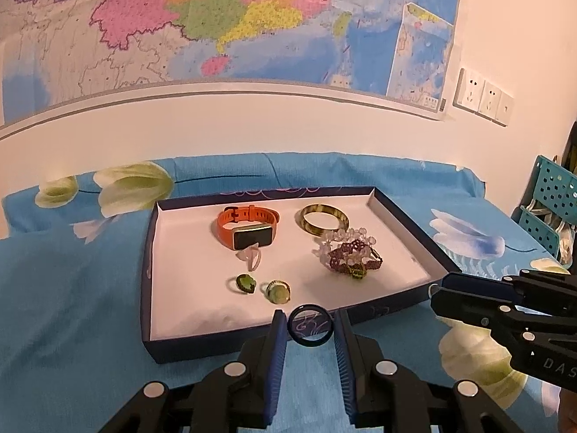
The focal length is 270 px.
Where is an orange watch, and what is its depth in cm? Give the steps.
Position in the image: (239, 237)
Endpoints: (217, 229), (276, 225)
Size in pixels = √((276 - 217)² + (229 - 225)²) = 59 px
Actual size ≈ 6.2 cm
Depth = focal length × actual size / size in pixels = 270 × 6.2 / 59 = 28.4 cm
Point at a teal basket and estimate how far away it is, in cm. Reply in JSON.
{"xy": [537, 228], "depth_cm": 73.7}
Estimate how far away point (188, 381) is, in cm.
16.0
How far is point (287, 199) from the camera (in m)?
0.339
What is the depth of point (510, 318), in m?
0.110
